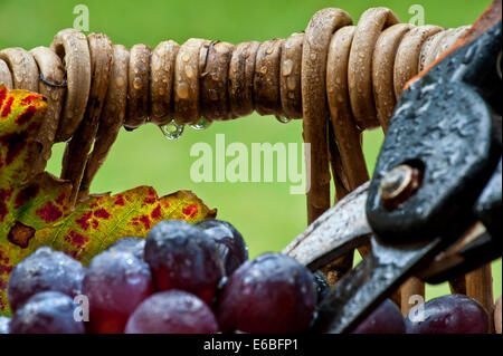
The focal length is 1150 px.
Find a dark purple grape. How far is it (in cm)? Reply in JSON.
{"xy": [267, 297], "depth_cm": 20.7}
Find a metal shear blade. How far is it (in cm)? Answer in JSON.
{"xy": [370, 284], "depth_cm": 21.2}
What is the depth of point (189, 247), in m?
0.212
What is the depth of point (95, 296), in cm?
21.1
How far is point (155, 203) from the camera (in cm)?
28.0
